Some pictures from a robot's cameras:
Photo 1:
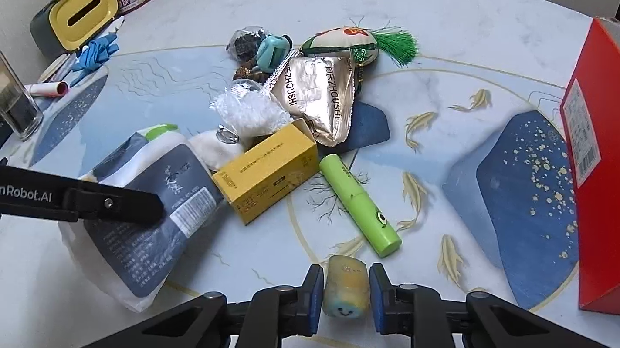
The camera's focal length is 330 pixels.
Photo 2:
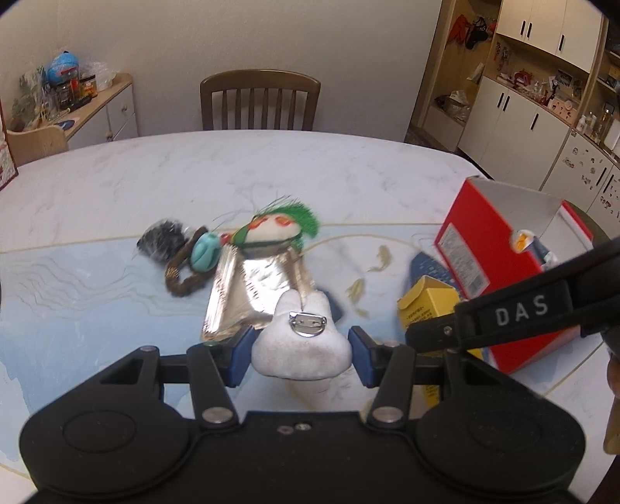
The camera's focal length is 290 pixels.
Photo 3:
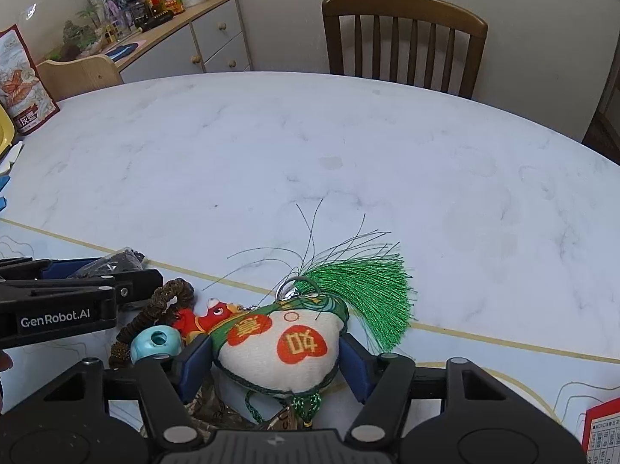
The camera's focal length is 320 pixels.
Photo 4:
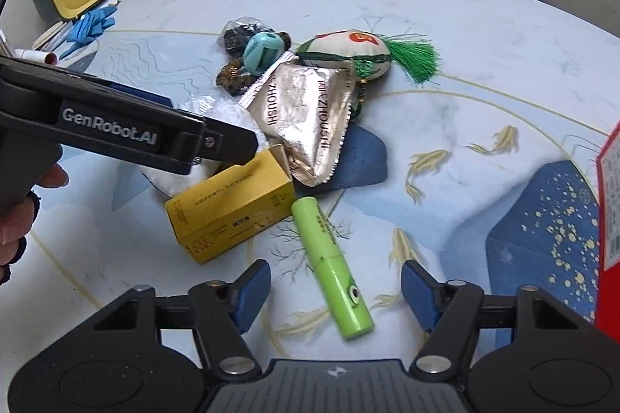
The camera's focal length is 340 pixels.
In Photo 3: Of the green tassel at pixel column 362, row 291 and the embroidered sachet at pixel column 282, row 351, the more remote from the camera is the green tassel.
